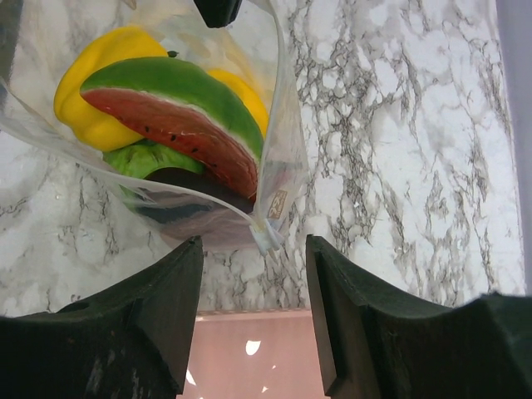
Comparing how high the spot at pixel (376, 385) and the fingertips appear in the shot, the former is lower.
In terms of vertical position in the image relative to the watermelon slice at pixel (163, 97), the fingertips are further down.
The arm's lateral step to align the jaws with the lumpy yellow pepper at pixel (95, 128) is 11.0 centimetres left.
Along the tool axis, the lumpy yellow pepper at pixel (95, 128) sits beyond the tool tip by 9.7 centimetres.
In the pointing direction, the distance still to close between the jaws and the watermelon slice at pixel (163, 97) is 8.4 centimetres.
